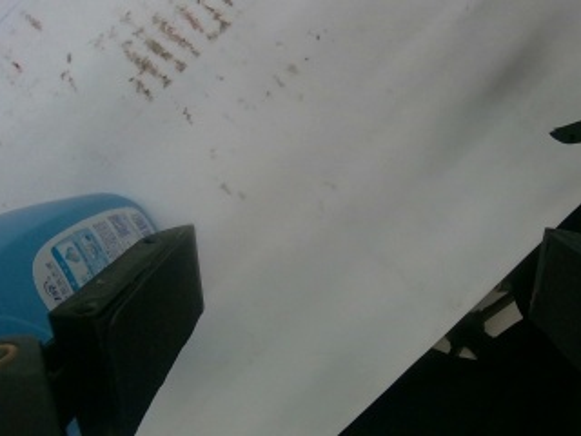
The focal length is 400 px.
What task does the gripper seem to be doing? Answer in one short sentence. It seems to be reaching for or handling a blue container with a label.
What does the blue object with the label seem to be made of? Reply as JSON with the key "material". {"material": "plastic"}
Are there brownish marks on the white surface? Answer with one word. Yes
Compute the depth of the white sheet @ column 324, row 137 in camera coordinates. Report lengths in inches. I'd estimate 8.9 inches.
